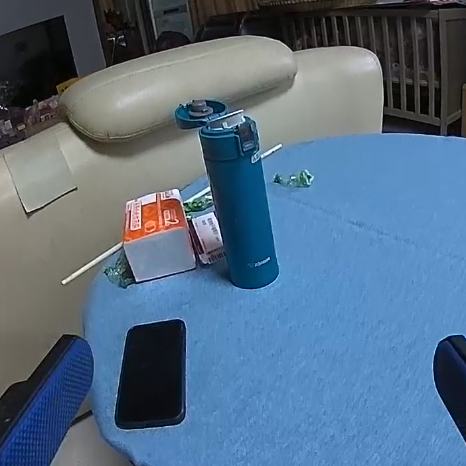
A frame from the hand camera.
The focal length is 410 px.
The true width of the box at x=155, y=237 is 3.5 in.
In this image, the depth of the box at x=155, y=237 is roughly 20.4 in.
The distance between the lens and the blue cloth at x=318, y=451 is 12.0 in.
